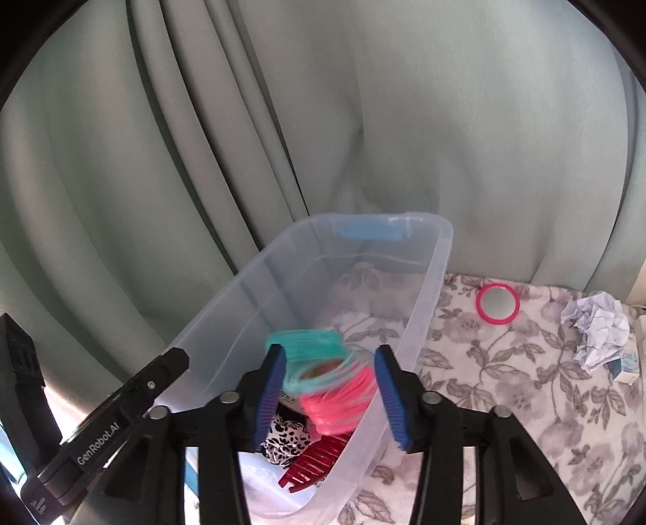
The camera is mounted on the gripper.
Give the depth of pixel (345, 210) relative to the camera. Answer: Depth: 386 mm.
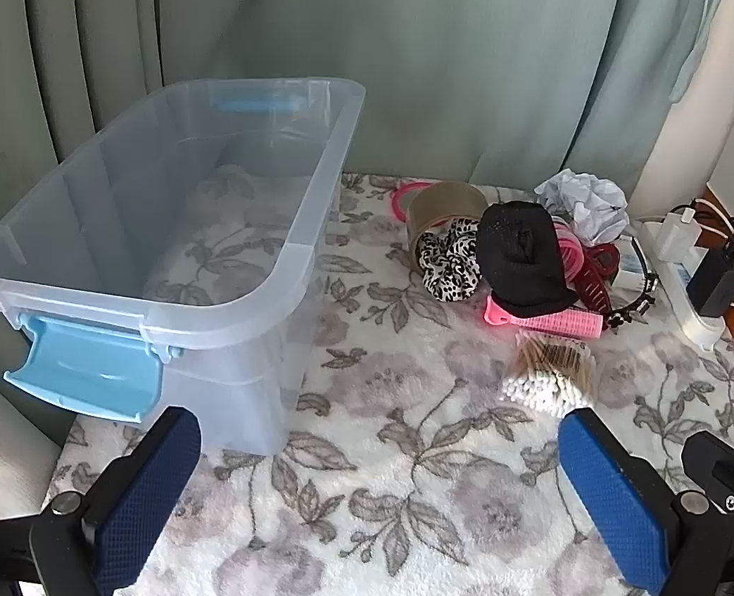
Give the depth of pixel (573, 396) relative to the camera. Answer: Depth: 281 mm.
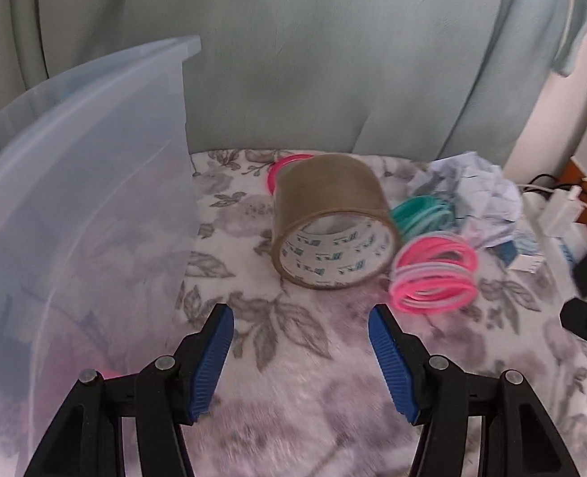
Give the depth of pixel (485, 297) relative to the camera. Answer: Depth: 192 mm.
